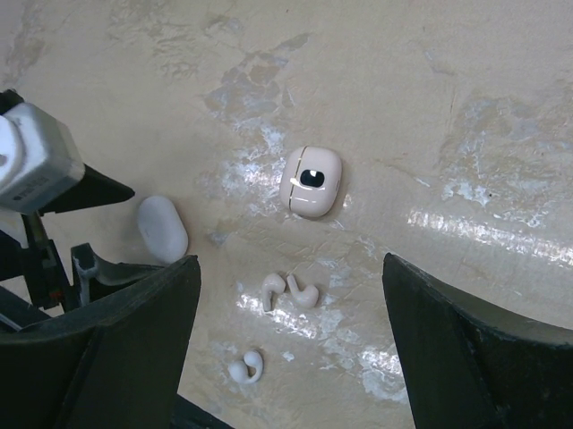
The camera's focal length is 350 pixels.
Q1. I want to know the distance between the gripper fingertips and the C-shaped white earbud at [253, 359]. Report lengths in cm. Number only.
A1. 15.7

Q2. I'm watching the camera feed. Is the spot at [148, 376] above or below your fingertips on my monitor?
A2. below

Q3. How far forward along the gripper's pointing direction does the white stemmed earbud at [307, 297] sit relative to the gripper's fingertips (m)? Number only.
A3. 0.041

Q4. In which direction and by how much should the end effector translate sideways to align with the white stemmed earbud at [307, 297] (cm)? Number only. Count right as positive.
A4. 1.2

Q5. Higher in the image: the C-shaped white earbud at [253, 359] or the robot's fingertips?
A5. the robot's fingertips

